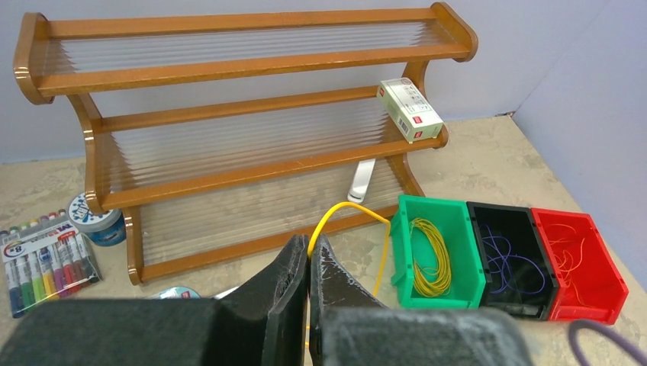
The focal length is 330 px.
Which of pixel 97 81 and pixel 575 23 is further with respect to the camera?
pixel 575 23

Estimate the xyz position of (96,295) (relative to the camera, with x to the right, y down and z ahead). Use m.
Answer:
(-0.329, 0.155, 0.460)

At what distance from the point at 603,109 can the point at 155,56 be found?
818mm

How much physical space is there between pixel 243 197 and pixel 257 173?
0.173m

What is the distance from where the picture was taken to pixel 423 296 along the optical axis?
0.508 metres

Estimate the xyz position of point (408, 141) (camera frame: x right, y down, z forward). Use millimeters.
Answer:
(123, -69, 503)

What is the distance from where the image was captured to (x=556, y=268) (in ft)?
1.671

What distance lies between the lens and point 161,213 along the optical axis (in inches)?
21.41

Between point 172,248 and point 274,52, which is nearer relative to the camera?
point 274,52

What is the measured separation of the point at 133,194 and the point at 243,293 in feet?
1.207

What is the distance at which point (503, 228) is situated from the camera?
1.941 ft

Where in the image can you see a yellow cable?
(329, 214)

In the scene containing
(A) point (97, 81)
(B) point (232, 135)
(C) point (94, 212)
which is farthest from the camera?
(B) point (232, 135)

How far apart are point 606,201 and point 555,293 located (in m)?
0.324

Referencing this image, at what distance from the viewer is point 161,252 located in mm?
507

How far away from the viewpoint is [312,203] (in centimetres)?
60.2

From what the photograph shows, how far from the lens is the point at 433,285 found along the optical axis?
52.7 cm

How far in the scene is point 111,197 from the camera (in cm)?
37.8
